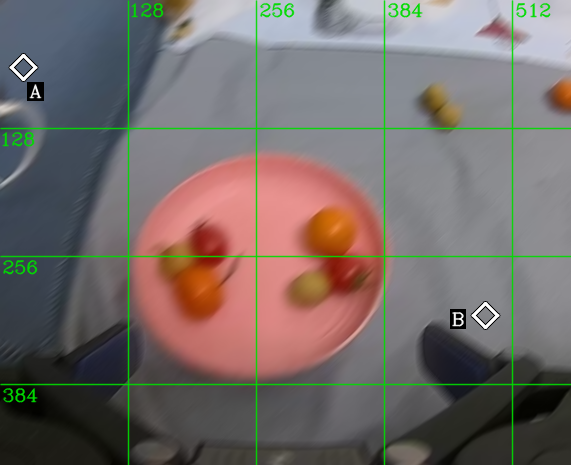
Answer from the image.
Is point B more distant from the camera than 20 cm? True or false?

True.

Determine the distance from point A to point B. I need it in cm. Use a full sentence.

Point A and point B are 43.9 cm apart.

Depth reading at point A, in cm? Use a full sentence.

The distance between the camera and point A comes out to 30.6 cm.

